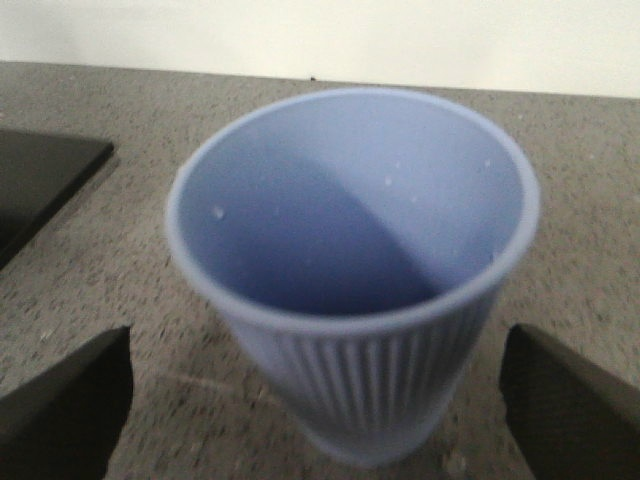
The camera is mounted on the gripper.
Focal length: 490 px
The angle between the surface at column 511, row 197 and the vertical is 15°.
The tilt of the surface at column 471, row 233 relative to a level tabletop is 82°.
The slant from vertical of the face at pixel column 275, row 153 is 13°.
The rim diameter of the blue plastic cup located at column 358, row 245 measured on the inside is 0.076 m.
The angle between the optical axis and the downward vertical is 44°.
